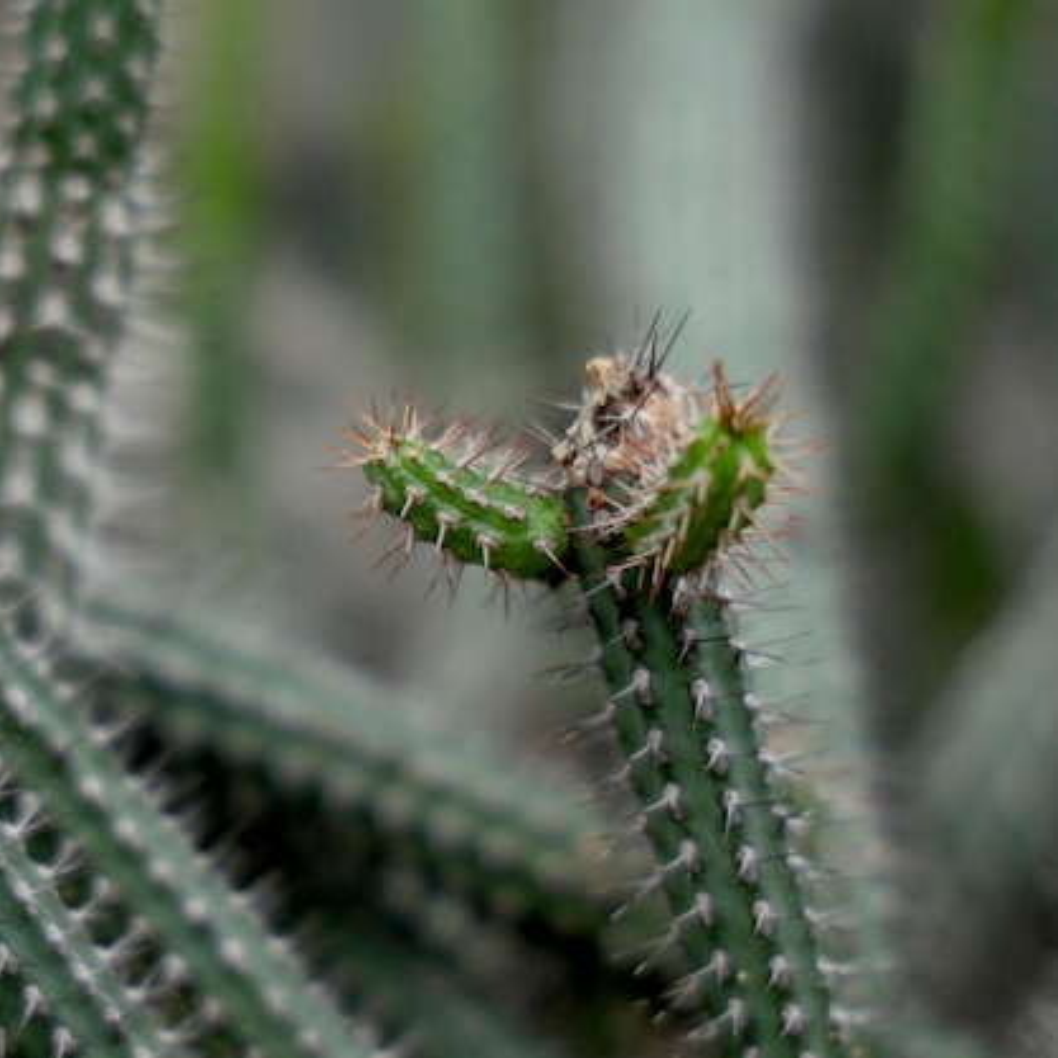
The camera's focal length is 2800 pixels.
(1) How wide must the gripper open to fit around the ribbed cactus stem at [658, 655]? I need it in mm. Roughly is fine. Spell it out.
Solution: Nineteen millimetres
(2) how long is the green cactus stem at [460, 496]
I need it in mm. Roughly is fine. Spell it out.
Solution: Thirty-six millimetres
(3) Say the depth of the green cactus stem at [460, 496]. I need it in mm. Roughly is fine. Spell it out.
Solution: Three hundred ninety-nine millimetres
